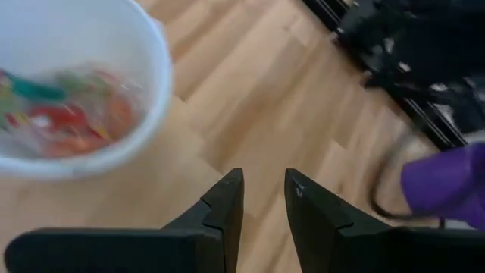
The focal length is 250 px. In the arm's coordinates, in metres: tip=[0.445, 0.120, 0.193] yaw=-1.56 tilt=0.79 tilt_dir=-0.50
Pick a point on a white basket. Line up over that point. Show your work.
White basket: pixel (76, 83)
Where the gripper would land: (177, 205)
Offset right in the picture ≈ -0.111 m
Offset up in the picture ≈ 0.102 m
Picture right, in the arm's axes = (cos(yaw), sin(yaw)) = (cos(-1.56), sin(-1.56)) = (0.011, -1.000)
Picture up, in the arm's axes = (-sin(yaw), cos(yaw)) = (1.000, 0.011)
Move = offset right × picture right + offset up × picture up = -0.111 × (0.011, -1.000) + 0.102 × (1.000, 0.011) = (0.101, 0.112) m
Target = tip + move = (0.445, 0.120) + (0.101, 0.112) = (0.546, 0.232) m
Length of the move = √(0.101² + 0.112²) = 0.151 m
Lined up already (within 0.02 m)? 0.151 ≥ 0.02, so no
